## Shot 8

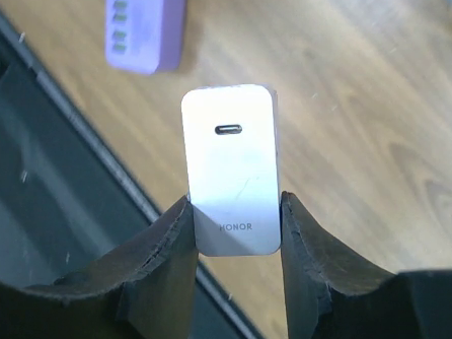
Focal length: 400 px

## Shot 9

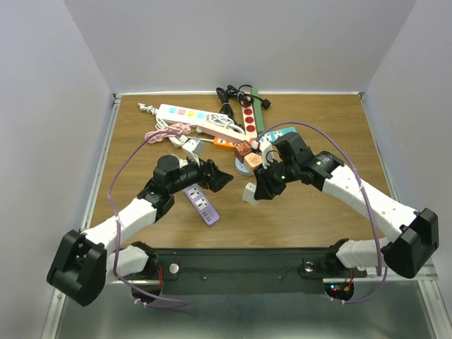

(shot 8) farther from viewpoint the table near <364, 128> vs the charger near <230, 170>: table
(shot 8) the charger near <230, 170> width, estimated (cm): 3
